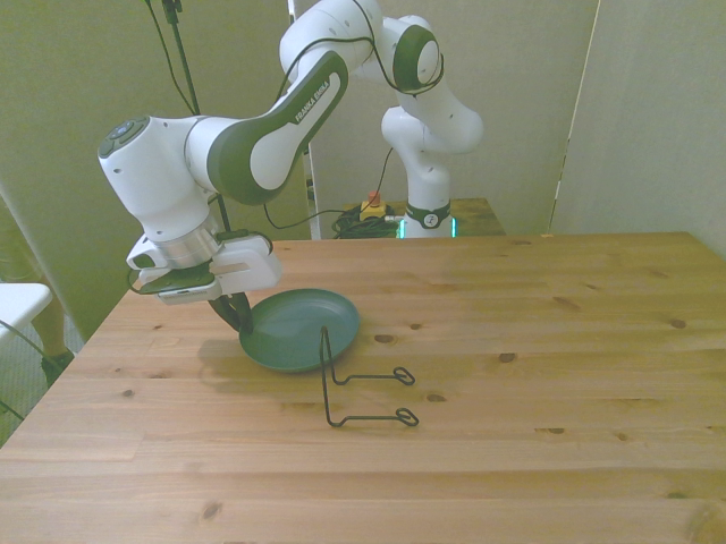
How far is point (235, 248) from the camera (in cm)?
59.0
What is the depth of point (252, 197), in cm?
52.4
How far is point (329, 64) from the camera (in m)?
0.583
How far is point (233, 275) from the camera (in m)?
0.620
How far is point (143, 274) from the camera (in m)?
0.621
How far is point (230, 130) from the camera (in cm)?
49.9
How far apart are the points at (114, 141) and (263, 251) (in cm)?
21.5
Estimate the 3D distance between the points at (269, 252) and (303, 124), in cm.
18.0
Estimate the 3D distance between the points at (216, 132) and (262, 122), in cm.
5.6
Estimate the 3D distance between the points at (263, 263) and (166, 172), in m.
0.166
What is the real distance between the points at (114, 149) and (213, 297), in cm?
25.5
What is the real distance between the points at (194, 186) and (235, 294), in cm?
17.3
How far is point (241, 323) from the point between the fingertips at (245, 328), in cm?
2.6
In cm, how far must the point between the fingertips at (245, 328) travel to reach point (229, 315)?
4.5
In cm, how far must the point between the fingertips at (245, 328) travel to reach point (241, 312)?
5.2
